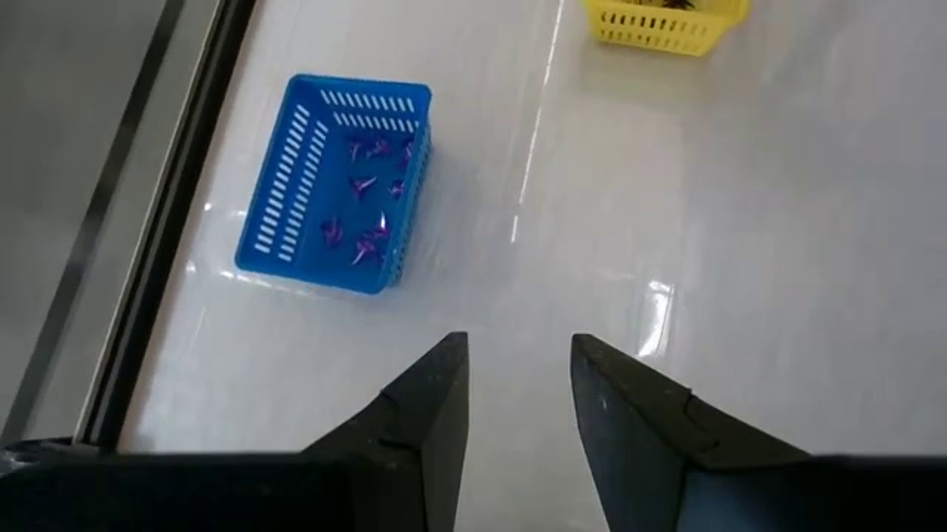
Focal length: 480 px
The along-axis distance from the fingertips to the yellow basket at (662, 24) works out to 282mm.
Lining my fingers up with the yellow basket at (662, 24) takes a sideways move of 120mm to the right.
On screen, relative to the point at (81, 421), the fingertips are higher.
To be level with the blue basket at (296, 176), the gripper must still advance 280mm.
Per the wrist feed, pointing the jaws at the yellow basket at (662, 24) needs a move up.
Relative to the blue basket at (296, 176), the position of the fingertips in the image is lower.
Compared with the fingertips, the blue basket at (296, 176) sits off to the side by 153mm to the left.
